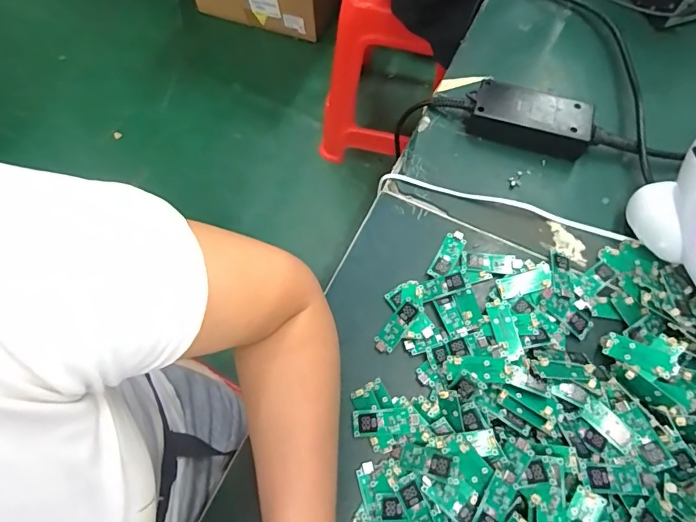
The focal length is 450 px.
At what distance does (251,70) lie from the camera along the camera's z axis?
1535 millimetres

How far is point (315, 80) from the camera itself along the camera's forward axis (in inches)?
57.74

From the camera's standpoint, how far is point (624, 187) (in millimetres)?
439

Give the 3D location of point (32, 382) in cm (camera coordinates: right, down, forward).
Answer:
(-11.3, 4.3, 16.0)

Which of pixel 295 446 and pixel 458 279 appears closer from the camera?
pixel 295 446

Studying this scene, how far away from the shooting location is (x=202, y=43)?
1.605 m

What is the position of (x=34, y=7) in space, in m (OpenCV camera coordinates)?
(-1.173, -0.949, 1.669)

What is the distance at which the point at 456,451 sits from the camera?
325mm

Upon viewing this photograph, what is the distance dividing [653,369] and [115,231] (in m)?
0.388

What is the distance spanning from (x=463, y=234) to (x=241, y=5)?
1397 mm

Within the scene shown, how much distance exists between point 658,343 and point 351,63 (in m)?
0.893

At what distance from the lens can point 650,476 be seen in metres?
0.320

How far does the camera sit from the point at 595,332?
38.3 cm

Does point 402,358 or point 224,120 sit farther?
point 224,120

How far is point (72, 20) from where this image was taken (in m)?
1.670

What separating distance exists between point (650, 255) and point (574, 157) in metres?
0.121

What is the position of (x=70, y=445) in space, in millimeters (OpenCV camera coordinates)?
(-117, 78, 188)

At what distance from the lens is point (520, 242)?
0.420m

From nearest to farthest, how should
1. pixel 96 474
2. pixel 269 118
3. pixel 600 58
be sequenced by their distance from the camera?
1. pixel 96 474
2. pixel 600 58
3. pixel 269 118

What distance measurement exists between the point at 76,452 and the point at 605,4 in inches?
26.14

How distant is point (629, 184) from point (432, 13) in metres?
0.538

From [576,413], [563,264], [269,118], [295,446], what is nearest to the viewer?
[295,446]
